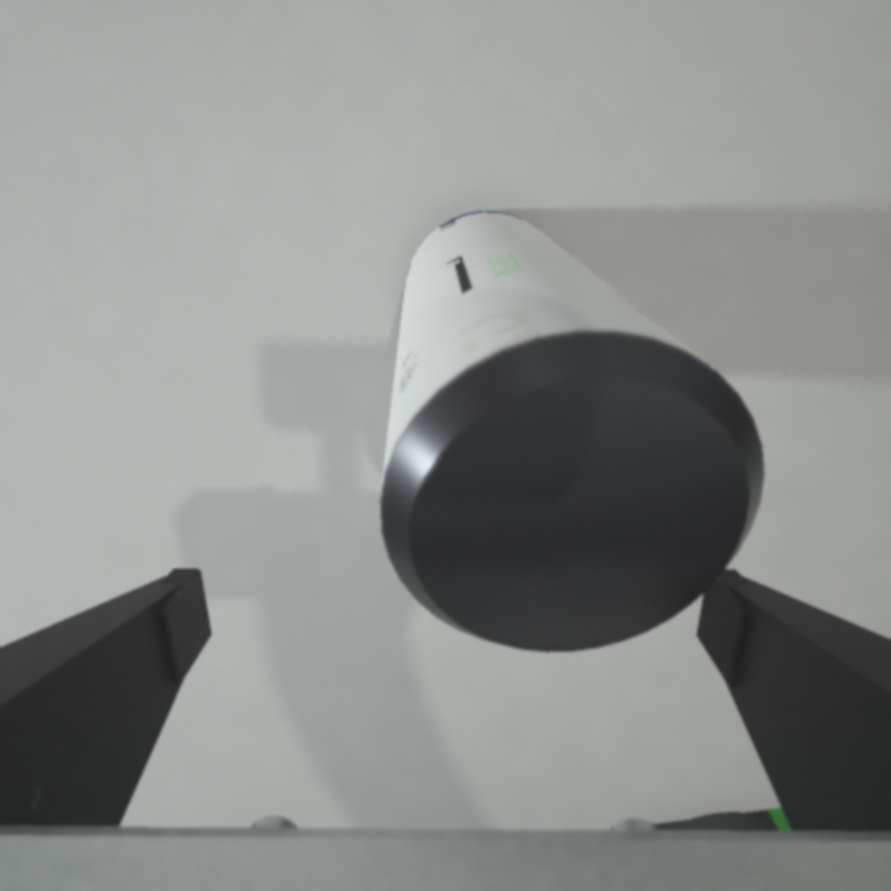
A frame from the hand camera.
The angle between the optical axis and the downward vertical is 29 degrees.
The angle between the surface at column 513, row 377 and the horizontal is 45 degrees.
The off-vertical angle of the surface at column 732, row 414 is 45 degrees.
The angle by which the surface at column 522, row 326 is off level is 90 degrees.
